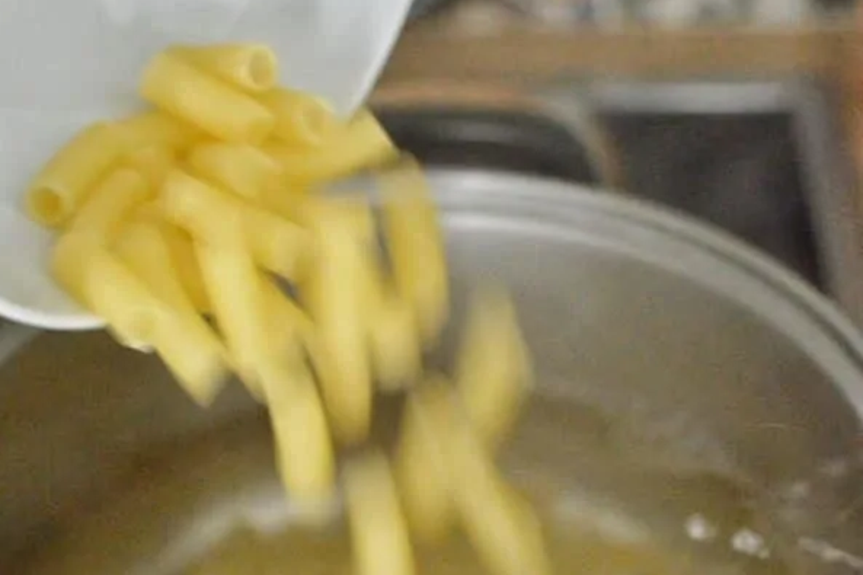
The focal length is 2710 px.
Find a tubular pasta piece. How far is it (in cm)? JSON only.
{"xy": [339, 329], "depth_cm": 63.3}
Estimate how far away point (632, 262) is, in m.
0.70
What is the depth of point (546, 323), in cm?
73.1
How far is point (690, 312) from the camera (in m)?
0.70
